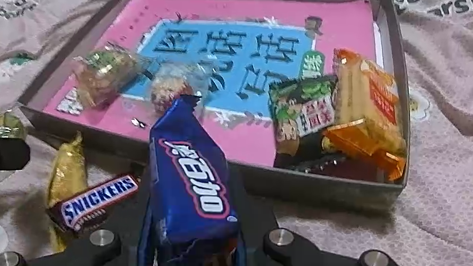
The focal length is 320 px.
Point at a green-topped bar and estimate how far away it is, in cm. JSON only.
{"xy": [105, 73], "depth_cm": 26.2}
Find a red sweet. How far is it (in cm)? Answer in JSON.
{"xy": [170, 89], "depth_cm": 21.7}
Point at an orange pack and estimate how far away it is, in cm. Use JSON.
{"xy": [366, 107], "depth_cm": 15.2}
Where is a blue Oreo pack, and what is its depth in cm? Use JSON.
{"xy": [193, 179], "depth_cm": 9.1}
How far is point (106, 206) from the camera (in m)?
0.175
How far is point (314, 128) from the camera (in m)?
0.175
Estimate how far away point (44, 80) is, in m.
0.283
